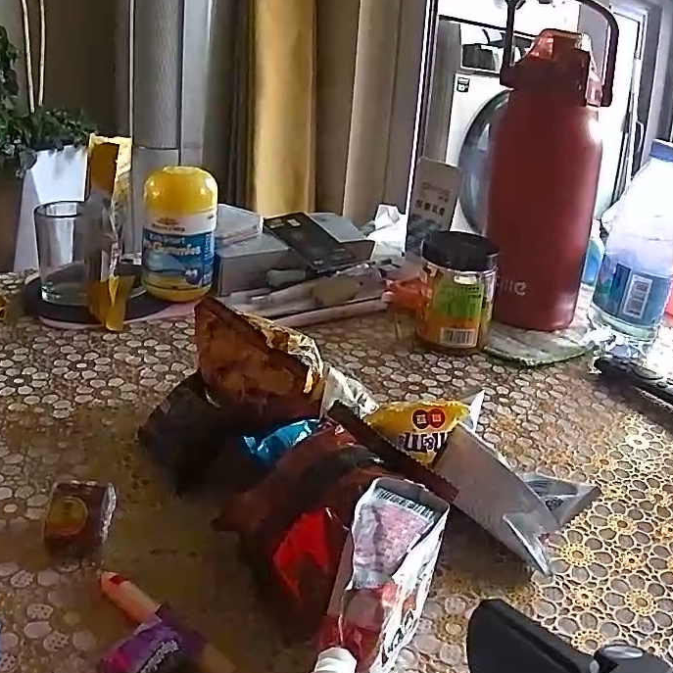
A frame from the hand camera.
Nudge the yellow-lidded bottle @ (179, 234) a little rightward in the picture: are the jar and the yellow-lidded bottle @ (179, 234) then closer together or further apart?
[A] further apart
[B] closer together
[B]

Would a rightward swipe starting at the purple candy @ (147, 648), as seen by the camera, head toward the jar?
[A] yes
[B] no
[A]

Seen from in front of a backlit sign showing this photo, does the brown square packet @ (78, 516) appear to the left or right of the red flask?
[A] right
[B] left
[B]

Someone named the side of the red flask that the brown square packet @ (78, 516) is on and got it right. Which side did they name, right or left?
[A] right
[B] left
[B]

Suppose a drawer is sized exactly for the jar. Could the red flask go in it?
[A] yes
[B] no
[B]

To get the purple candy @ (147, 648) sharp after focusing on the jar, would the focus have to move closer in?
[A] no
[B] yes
[B]

